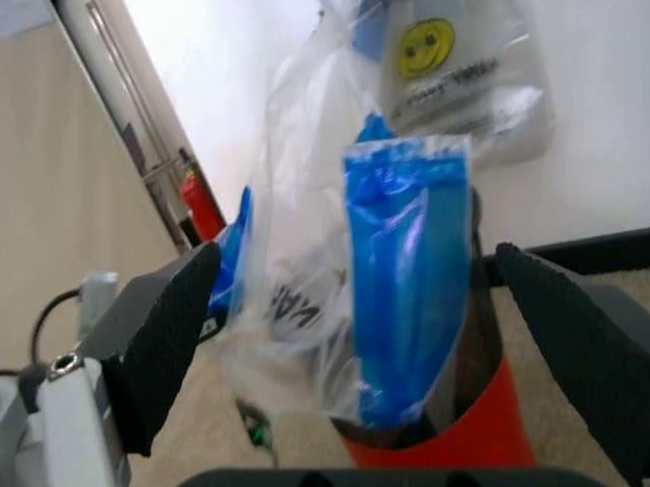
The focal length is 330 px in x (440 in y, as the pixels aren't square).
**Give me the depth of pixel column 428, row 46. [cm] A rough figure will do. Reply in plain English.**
Roughly 54 cm from the viewpoint.

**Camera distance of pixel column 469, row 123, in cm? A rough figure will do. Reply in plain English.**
Its depth is about 55 cm.

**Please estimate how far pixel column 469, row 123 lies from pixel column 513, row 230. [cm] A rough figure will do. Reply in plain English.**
roughly 17 cm

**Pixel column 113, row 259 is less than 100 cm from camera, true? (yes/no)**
No.

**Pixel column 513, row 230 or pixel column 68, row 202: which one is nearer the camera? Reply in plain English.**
Pixel column 513, row 230.

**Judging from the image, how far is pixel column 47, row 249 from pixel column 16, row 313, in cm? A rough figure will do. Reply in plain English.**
Around 29 cm.

